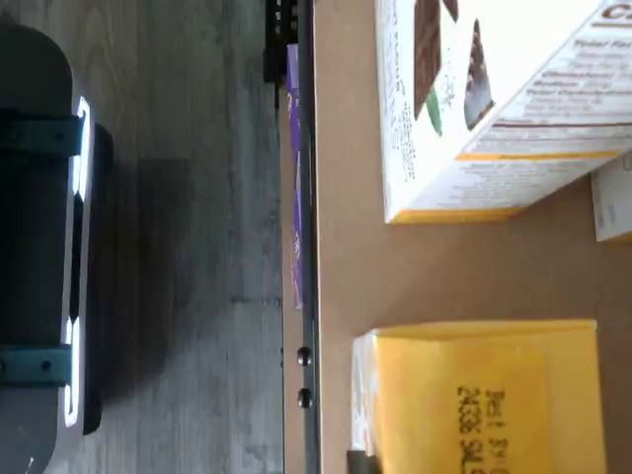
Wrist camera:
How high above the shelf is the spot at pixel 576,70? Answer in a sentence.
Its height is 149 millimeters.
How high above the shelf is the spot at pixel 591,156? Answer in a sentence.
Its height is 96 millimeters.
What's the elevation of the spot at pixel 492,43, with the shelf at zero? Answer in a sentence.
It's 134 millimeters up.
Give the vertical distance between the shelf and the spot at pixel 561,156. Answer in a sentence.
It's 96 millimeters up.
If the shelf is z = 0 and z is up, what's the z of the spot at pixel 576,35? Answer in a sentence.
Its height is 161 millimeters.
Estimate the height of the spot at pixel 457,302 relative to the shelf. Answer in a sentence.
Its height is 0 millimeters.
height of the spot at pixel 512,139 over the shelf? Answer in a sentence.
It's 110 millimeters up.
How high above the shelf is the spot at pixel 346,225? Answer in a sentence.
Its height is 0 millimeters.
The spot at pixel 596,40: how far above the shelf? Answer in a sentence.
Its height is 160 millimeters.
